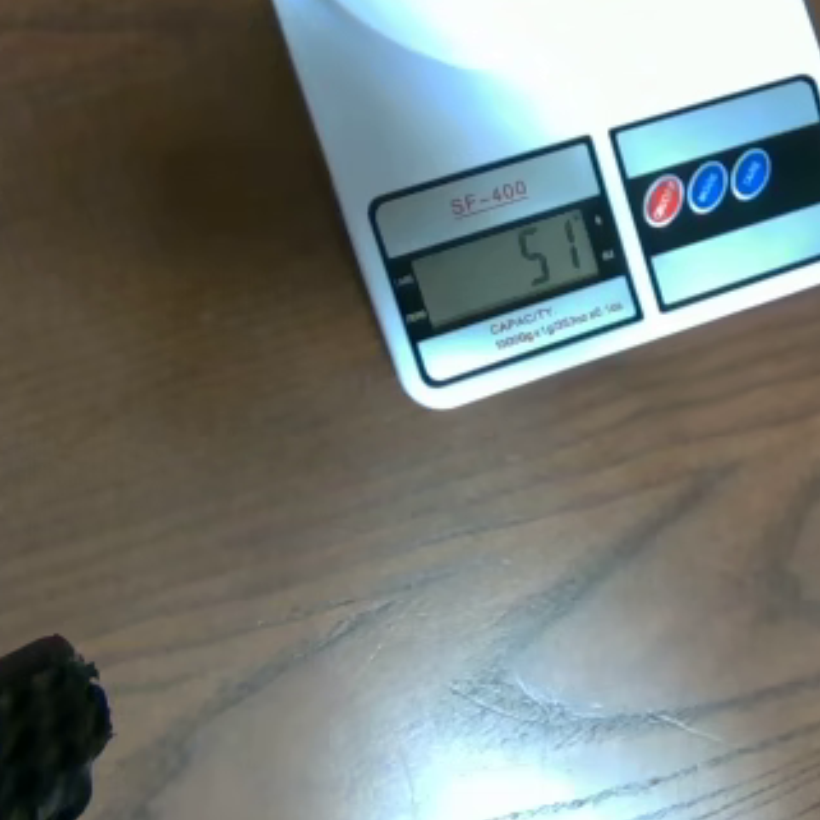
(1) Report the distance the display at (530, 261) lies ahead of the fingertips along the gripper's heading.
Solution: 162 mm
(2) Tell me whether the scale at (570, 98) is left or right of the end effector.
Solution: right
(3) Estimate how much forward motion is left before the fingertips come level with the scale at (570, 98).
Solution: 181 mm
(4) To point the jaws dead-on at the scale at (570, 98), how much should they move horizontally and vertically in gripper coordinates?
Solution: right by 21 mm, up by 47 mm
